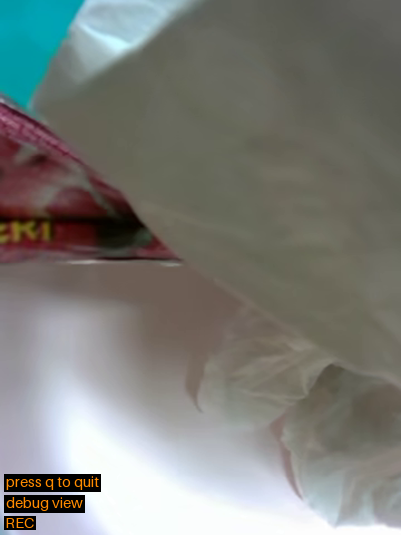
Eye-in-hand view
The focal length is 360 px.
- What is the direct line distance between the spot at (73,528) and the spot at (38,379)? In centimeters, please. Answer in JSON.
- {"answer_cm": 3.3}
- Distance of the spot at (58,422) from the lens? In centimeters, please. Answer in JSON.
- {"answer_cm": 8.1}
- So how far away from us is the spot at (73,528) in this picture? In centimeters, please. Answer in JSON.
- {"answer_cm": 7.8}
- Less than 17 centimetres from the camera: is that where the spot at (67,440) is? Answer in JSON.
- {"answer": true}
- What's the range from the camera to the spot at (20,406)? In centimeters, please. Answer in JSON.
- {"answer_cm": 8.0}
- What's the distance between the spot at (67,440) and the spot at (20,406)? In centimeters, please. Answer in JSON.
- {"answer_cm": 1.3}
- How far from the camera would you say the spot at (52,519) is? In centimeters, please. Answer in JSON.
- {"answer_cm": 7.8}
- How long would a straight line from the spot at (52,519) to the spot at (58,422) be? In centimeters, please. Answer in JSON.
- {"answer_cm": 2.0}
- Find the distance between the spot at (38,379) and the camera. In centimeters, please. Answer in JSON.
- {"answer_cm": 8.2}
